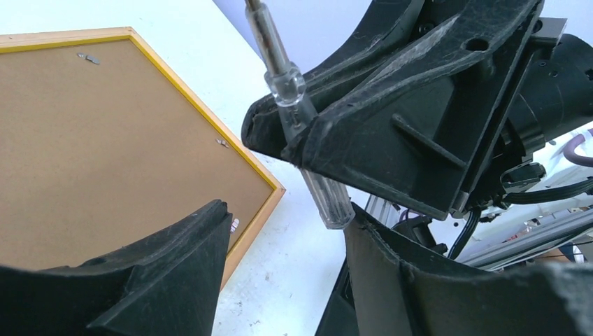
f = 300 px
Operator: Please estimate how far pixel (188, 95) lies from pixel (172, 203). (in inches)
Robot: ~7.4 inches
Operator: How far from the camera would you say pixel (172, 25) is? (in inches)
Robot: ~21.6 inches
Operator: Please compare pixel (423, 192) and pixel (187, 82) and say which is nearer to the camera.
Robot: pixel (423, 192)
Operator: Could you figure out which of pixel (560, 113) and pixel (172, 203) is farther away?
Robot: pixel (172, 203)
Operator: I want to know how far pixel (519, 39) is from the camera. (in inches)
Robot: ~4.8 inches
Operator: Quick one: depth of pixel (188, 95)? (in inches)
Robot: ~17.8 inches
